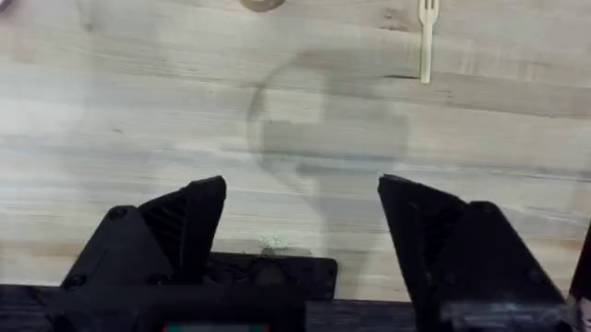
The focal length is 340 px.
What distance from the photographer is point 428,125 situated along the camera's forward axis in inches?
18.69

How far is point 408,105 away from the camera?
466 mm

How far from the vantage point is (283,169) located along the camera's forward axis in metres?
0.47

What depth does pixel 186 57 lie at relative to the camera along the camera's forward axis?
0.43 metres

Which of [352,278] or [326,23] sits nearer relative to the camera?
[326,23]

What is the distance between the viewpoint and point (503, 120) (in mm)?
482

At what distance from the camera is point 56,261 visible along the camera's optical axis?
48.0 centimetres

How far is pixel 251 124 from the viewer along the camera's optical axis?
0.46 meters

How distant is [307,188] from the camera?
483 mm

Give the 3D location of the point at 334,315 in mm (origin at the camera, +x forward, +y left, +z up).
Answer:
(534, -56, -245)

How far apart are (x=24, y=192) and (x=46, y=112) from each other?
0.12m

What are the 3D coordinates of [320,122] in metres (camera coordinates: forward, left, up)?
(0.462, -0.029, 0.054)

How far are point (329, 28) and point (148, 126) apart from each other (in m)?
0.27

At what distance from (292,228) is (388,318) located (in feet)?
0.74

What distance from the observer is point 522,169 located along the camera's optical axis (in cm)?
50.2

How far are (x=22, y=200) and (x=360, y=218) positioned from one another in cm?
46.8

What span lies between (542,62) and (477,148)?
0.470 ft

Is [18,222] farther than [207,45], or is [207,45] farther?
[18,222]

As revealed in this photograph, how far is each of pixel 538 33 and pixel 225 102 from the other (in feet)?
1.42

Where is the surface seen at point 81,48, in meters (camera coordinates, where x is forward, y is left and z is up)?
(0.419, 0.271, 0.141)
